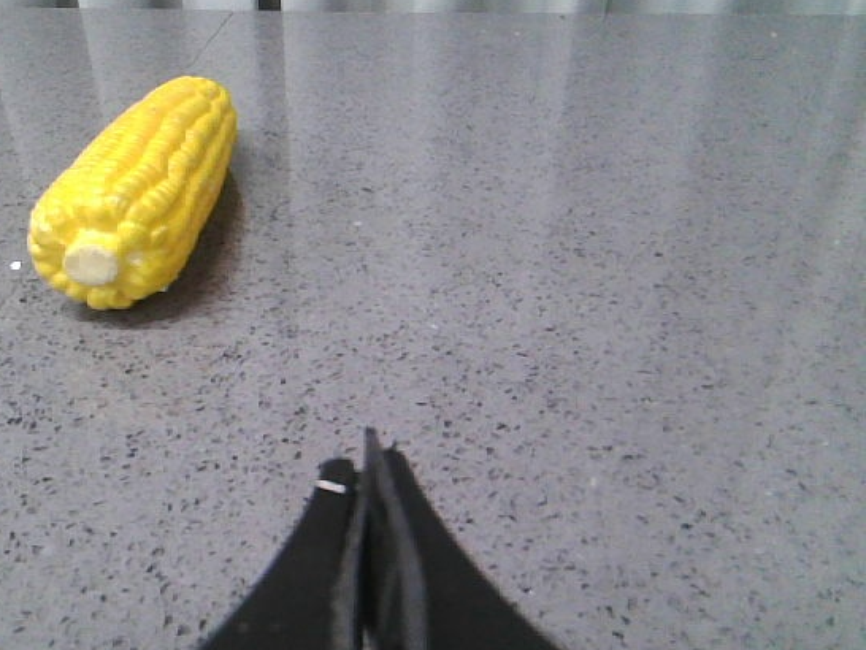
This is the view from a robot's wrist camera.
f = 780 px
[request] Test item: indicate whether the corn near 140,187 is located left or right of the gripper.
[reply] left
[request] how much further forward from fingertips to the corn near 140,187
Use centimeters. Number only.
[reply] 14.6
